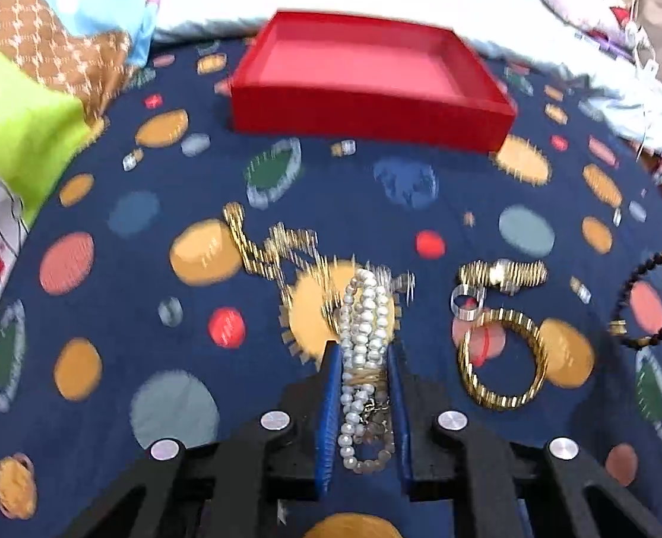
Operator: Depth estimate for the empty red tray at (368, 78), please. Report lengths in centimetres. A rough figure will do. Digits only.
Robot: 37
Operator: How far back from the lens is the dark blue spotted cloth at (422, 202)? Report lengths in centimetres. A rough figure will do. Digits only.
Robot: 26
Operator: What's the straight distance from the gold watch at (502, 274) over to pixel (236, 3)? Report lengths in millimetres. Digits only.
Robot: 512
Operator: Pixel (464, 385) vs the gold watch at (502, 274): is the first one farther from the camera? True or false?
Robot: False.
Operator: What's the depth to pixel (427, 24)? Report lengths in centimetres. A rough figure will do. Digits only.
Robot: 40
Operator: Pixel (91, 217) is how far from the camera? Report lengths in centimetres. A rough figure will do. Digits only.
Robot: 23
